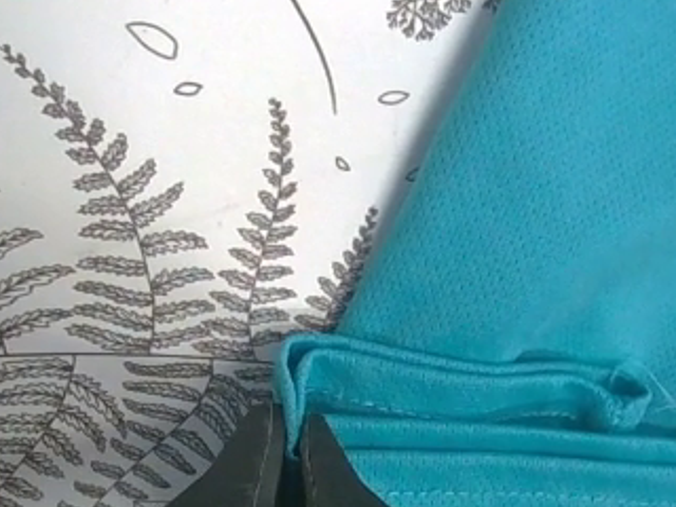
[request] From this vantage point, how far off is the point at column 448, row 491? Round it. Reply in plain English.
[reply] Looking through the camera, the point at column 448, row 491 is about 16 centimetres away.
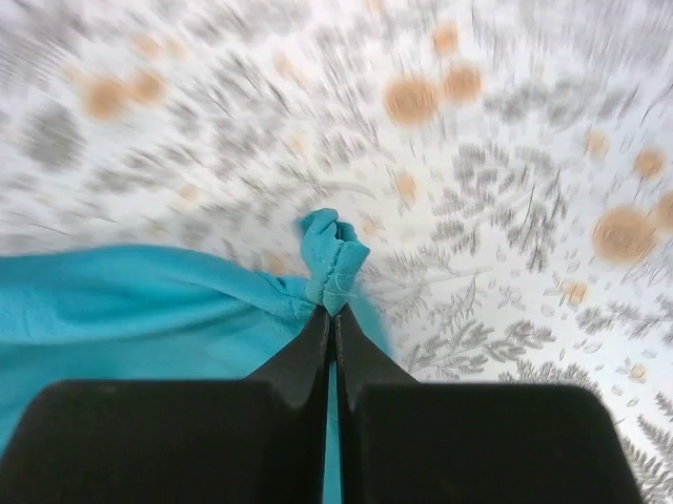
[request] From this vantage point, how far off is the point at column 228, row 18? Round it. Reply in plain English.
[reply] Looking through the camera, the point at column 228, row 18 is about 35 centimetres away.
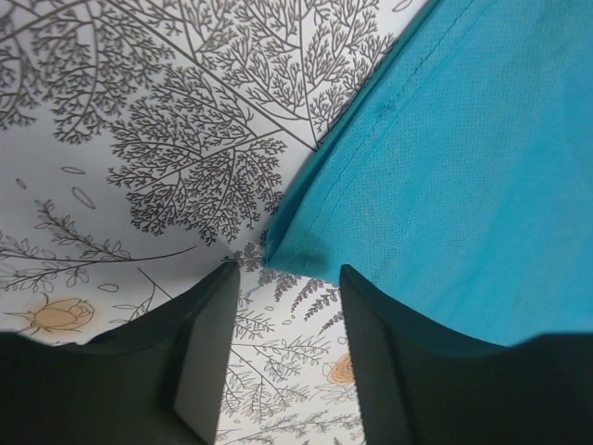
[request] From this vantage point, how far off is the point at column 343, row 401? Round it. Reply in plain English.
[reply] Looking through the camera, the point at column 343, row 401 is about 26 centimetres away.
